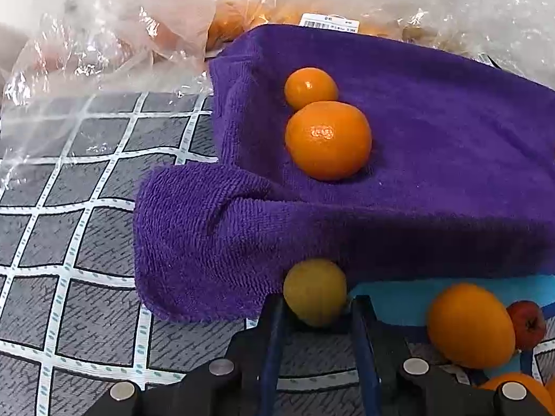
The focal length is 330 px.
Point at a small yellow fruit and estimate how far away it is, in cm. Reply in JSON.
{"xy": [315, 285], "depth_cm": 10.8}
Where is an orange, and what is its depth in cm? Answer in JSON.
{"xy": [329, 138], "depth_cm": 14.7}
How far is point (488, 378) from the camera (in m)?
0.116
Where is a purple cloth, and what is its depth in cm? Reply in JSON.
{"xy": [462, 189], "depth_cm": 18.4}
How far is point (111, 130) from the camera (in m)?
0.172
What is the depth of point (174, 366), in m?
0.101
